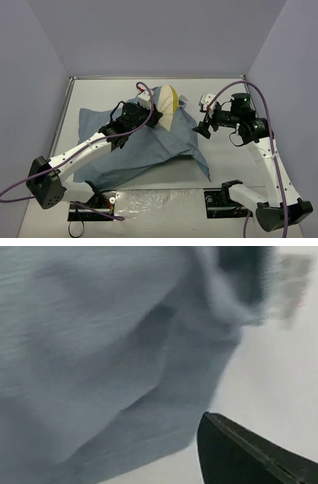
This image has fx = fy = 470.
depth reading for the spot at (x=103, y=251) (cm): 19.1
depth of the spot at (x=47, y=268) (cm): 17.9
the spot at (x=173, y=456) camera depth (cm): 43.6
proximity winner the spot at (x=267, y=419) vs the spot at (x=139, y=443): spot at (x=139, y=443)
